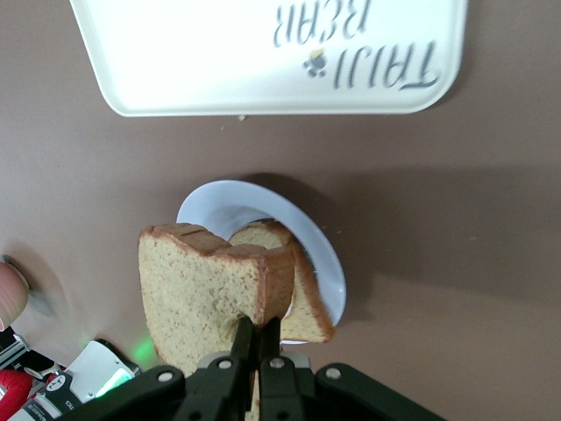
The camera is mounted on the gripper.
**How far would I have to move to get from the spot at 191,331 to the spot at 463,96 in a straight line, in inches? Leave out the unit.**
9.5

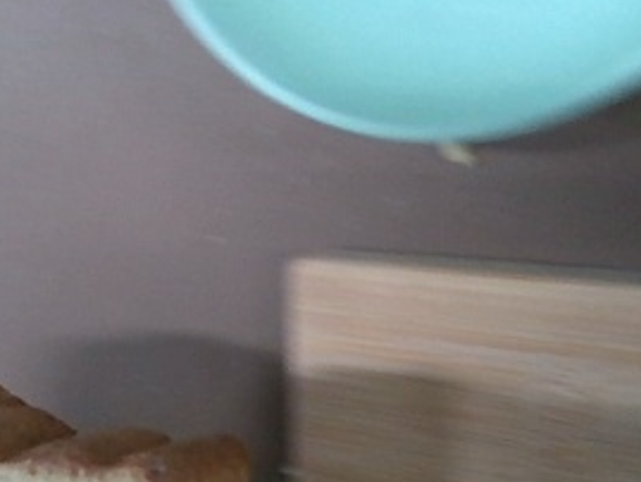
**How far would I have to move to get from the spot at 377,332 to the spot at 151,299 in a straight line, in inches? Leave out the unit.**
3.2

